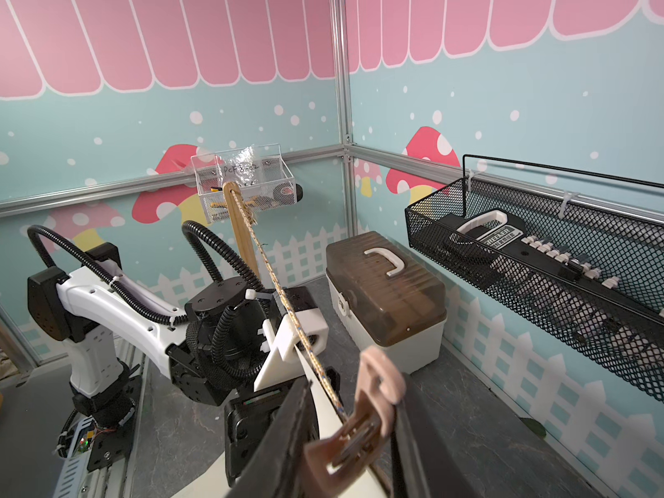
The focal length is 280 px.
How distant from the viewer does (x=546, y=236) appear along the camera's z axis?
1.370ft

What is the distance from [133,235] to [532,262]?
94.3cm

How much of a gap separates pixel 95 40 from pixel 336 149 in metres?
0.636

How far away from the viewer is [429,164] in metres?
0.625

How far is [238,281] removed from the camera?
0.986ft

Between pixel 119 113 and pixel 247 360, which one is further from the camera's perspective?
pixel 119 113

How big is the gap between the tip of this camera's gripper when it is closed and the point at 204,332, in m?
0.240

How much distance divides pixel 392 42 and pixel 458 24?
201 mm

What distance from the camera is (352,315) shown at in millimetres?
692

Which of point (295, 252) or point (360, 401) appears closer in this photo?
point (360, 401)

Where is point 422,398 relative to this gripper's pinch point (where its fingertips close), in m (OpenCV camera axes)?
(0.196, 0.261, 0.520)

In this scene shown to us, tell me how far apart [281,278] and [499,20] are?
2.990 ft

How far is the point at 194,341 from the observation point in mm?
295

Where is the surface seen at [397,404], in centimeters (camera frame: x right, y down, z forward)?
(2.1, 4.5, 8.7)

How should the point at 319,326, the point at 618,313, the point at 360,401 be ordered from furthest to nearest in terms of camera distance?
the point at 618,313, the point at 319,326, the point at 360,401

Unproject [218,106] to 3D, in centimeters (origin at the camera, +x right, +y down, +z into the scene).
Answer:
(-31.4, -36.9, 78.4)

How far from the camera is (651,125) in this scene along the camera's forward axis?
31.5 cm

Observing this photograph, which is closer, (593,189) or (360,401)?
(360,401)

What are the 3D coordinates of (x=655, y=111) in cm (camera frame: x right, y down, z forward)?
(39.1, -15.4, 30.9)

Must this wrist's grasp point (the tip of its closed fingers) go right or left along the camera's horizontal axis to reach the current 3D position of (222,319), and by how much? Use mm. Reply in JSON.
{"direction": "left", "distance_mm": 112}

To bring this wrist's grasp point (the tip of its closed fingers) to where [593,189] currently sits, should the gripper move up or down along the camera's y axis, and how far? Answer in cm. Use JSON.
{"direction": "up", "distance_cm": 12.8}

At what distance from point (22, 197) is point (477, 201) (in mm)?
1019

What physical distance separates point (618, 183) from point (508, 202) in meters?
0.138

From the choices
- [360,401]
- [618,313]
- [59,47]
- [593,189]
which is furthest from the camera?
[59,47]

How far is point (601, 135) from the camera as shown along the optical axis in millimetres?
359

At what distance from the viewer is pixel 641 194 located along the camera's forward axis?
0.334 metres

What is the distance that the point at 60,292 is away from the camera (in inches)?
15.44
